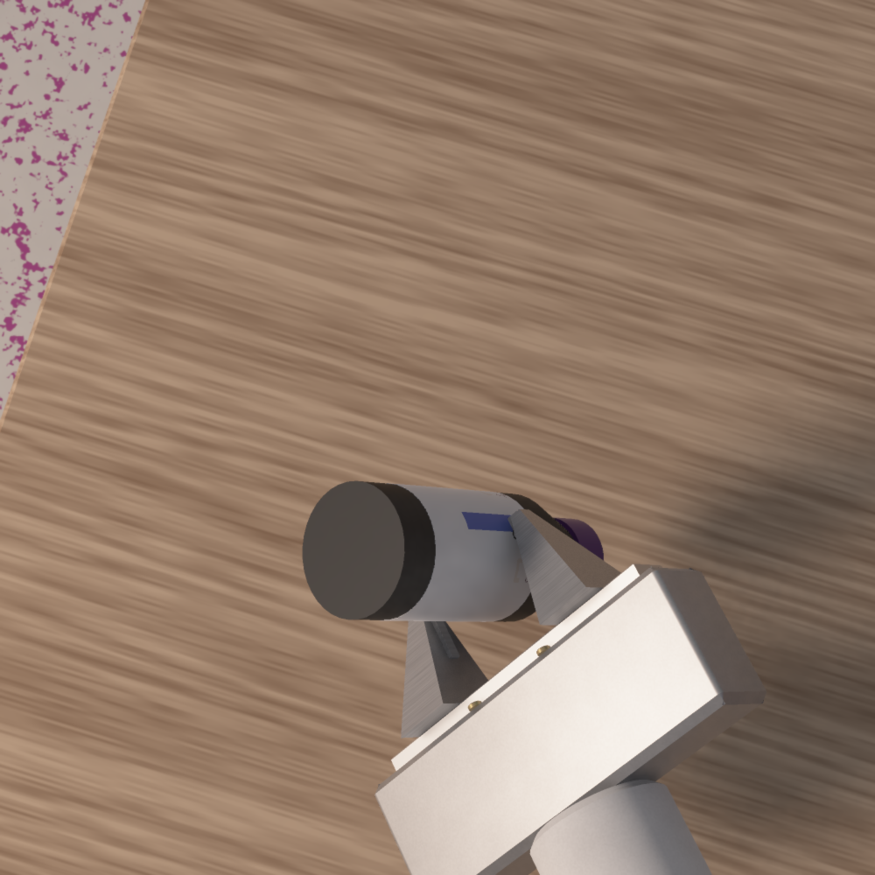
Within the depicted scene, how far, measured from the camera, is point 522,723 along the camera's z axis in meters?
0.729

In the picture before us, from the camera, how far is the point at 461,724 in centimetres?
74.5

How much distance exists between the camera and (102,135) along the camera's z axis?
87.7 centimetres

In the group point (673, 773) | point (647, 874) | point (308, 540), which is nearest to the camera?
point (647, 874)

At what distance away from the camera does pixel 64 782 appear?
832 mm

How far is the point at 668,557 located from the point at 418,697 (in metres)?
0.137

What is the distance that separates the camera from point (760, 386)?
2.828ft

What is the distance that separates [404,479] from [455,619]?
0.367 ft

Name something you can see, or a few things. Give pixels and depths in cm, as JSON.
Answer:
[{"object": "bottle", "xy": [423, 553], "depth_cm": 71.5}]

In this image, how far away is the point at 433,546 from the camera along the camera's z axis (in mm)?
719

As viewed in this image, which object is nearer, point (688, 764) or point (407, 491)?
point (407, 491)

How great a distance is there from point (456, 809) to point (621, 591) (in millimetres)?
97

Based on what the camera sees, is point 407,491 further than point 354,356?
No

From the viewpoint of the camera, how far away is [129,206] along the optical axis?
34.32 inches

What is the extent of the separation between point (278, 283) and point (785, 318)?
19.4 centimetres

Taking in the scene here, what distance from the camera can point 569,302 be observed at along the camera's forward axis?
0.867 metres

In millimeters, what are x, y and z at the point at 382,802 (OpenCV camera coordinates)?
(-18, 123, 765)

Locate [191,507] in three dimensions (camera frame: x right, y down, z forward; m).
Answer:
(-0.093, 0.026, 0.851)
